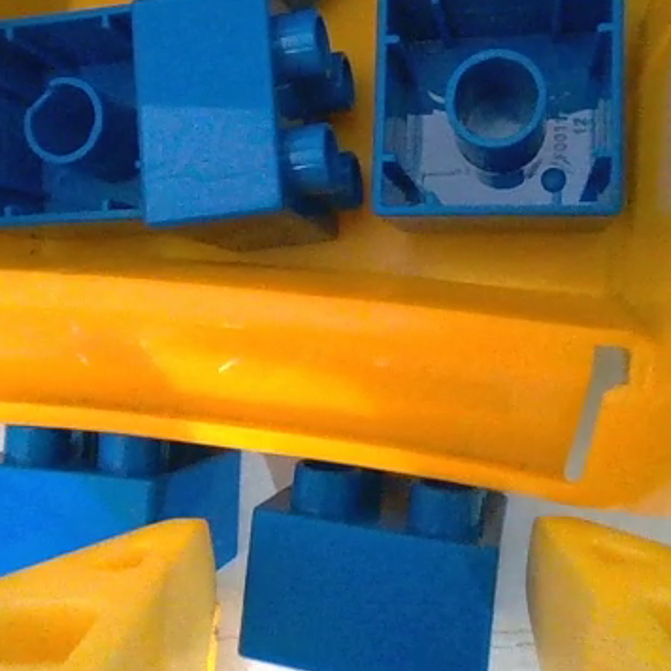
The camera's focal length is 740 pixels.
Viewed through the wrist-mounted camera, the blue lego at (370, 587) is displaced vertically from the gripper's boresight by 0.2 centimetres down.
